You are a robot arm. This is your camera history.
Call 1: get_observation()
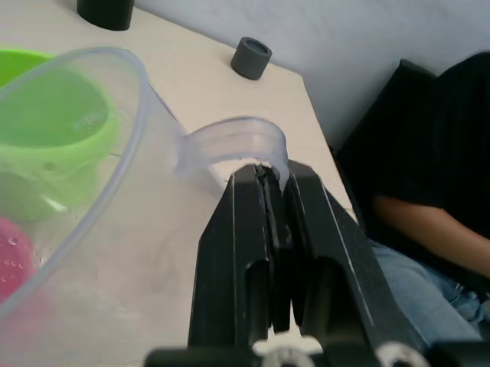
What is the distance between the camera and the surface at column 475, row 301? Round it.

26 in

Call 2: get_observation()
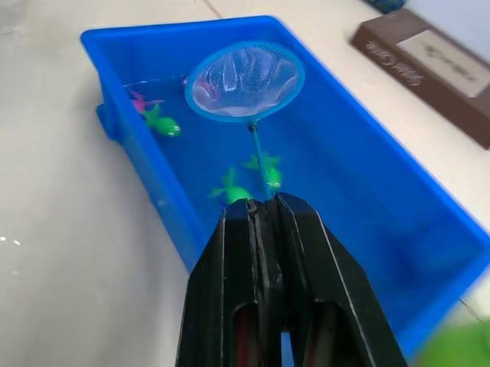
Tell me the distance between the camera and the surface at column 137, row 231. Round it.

9 in

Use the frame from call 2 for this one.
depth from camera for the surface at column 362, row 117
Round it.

10 in

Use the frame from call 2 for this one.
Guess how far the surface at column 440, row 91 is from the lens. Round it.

17 in

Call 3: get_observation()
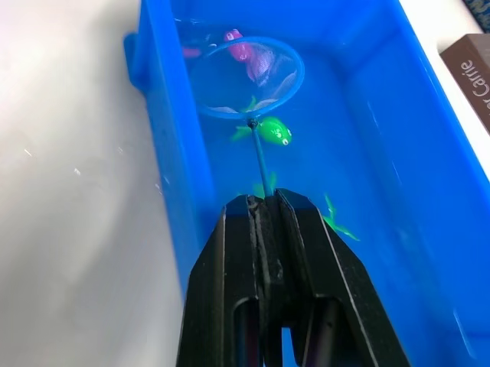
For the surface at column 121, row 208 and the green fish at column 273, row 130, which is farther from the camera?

The green fish at column 273, row 130

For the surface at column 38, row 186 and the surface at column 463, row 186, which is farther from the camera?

The surface at column 463, row 186

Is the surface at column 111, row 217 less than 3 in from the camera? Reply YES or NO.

NO

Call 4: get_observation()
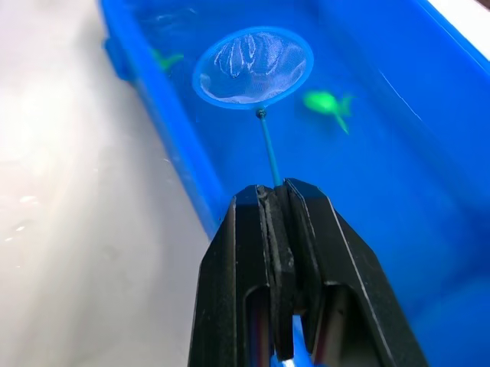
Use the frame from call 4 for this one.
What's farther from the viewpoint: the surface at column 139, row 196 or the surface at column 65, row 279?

The surface at column 139, row 196

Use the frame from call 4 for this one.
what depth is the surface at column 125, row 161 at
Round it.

8 in

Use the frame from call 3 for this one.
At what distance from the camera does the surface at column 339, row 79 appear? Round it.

11 in

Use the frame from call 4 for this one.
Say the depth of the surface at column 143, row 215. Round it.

8 in

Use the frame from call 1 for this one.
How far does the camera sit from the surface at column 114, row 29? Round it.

19 in

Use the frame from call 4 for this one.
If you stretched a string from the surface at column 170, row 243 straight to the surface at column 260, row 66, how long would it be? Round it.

5 in

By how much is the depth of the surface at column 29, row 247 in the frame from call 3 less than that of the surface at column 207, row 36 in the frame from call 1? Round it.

19 in

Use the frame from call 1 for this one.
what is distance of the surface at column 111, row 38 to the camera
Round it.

18 in

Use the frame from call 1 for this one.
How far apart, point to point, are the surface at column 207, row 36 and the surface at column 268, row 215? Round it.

26 in

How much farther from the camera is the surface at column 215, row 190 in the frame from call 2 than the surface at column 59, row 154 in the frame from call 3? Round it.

3 in

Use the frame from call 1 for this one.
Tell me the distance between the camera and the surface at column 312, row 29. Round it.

26 in

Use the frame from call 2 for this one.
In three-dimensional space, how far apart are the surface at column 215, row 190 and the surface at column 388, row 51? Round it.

16 in

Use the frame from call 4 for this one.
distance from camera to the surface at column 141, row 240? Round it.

7 in

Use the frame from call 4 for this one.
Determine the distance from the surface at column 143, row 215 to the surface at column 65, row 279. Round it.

2 in

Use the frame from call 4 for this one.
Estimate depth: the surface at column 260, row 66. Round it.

7 in

